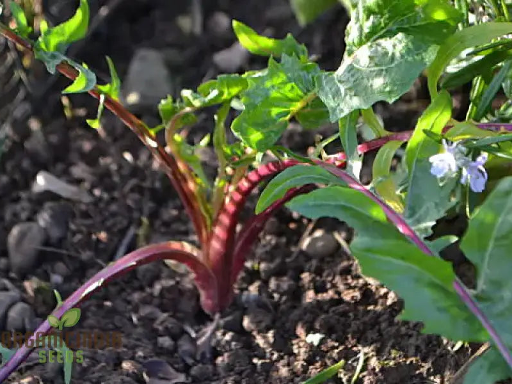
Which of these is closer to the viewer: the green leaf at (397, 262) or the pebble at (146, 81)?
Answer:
The green leaf.
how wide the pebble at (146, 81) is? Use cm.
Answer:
3.3 centimetres.
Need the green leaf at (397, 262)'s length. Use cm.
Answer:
9.4 centimetres.
